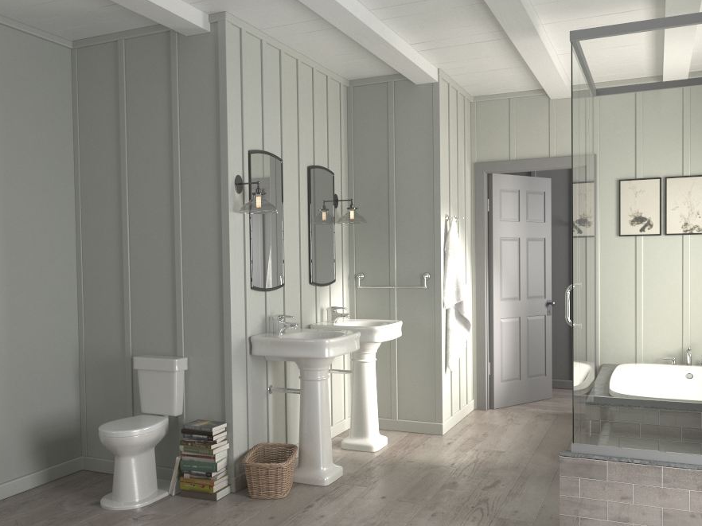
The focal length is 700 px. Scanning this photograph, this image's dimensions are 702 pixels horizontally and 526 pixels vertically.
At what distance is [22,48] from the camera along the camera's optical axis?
4151 mm

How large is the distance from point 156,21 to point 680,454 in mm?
3403

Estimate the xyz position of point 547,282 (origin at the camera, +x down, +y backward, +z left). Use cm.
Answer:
(18, -674, -186)

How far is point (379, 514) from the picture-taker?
3.70 metres

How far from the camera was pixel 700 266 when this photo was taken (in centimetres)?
303

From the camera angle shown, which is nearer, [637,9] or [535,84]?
[637,9]

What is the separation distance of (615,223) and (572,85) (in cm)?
65

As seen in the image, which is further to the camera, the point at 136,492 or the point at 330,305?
the point at 330,305

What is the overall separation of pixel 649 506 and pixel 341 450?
234 cm

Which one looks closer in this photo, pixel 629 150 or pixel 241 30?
pixel 629 150

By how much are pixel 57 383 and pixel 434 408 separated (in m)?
2.73

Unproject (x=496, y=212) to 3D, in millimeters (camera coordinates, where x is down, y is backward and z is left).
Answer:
(-444, -6320, -1288)

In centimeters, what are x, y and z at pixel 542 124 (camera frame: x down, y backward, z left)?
(-117, -608, -163)

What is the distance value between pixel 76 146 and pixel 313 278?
1.81 meters

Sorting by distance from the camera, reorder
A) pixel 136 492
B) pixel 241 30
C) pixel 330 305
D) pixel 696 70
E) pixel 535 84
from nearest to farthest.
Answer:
pixel 696 70 < pixel 136 492 < pixel 241 30 < pixel 330 305 < pixel 535 84

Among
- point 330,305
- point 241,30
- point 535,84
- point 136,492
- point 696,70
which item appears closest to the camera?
point 696,70

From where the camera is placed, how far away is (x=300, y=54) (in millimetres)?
4886

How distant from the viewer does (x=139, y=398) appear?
14.2 ft

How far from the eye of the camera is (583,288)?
3213 millimetres

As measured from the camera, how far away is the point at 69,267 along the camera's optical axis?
4.46 metres

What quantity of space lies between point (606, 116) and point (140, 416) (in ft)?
9.86

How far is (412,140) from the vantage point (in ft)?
17.9

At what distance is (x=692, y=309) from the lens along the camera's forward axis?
304 centimetres
